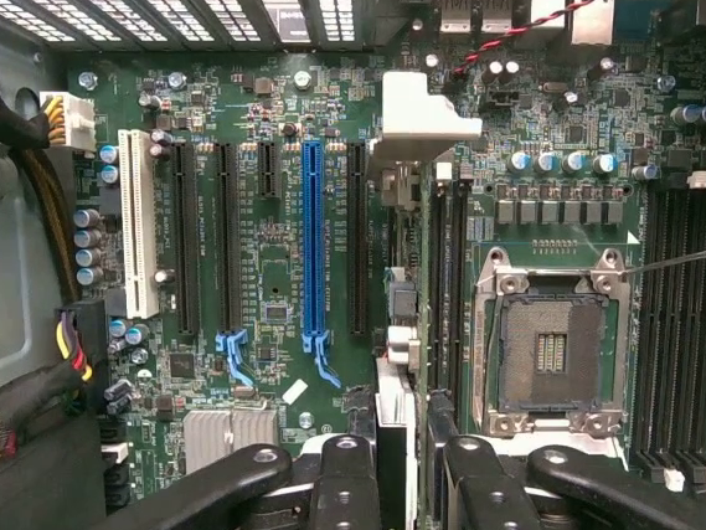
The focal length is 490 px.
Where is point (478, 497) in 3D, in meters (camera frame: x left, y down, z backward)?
(-0.022, 0.041, -0.085)

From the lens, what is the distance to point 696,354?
0.771 ft

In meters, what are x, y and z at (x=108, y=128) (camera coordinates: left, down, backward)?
(0.115, -0.064, -0.232)

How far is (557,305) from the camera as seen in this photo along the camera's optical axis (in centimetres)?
23.4

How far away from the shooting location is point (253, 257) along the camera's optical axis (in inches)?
9.35

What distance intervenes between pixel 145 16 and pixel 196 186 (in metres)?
0.075

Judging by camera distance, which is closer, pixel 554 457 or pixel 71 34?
pixel 554 457

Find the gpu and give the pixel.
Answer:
(407,333)

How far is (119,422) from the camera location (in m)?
0.247

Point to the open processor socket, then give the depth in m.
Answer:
[551, 346], 0.237 m

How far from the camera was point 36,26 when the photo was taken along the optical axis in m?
0.199

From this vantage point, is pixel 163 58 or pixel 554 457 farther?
pixel 163 58

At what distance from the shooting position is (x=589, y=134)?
0.745ft

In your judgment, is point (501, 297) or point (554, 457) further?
point (501, 297)

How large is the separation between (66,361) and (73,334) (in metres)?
0.022

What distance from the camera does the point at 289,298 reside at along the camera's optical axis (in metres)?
0.239

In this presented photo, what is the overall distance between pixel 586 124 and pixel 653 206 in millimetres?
51

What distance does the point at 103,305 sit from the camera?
0.781 feet

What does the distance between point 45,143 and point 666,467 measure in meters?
0.310
